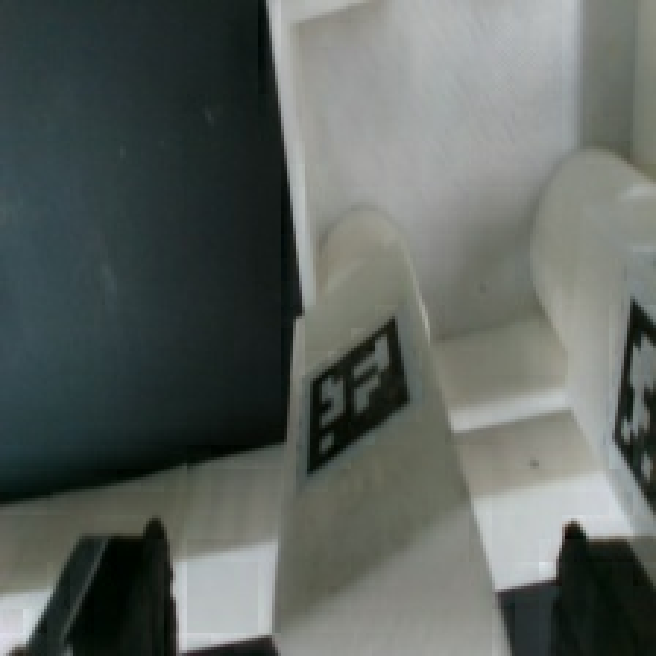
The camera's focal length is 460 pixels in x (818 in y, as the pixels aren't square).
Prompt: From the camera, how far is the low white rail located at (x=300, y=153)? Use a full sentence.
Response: The low white rail located at (x=300, y=153) appears at a camera distance of 11.3 cm.

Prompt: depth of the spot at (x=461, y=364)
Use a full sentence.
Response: The distance from the camera to the spot at (x=461, y=364) is 14.5 cm.

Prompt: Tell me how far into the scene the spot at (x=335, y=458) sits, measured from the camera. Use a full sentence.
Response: The spot at (x=335, y=458) appears at a camera distance of 8.4 cm.

